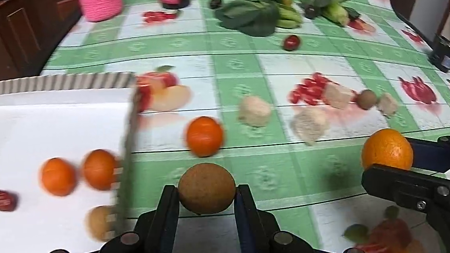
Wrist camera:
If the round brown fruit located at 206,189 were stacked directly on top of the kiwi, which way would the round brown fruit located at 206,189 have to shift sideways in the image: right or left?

right

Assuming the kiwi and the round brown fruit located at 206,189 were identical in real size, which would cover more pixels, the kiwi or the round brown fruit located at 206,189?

the round brown fruit

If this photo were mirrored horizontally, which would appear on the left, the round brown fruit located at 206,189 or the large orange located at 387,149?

the large orange

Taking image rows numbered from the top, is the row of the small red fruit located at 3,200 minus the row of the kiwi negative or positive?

positive

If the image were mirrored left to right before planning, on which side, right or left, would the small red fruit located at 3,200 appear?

right

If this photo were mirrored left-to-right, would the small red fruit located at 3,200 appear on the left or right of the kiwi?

right

